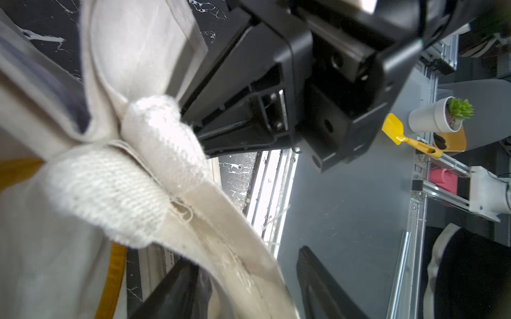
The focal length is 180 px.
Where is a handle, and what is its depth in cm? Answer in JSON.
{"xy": [426, 148], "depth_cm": 54.2}
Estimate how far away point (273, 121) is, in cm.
9.8
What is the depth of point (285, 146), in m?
0.112
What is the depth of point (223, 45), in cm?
8.5
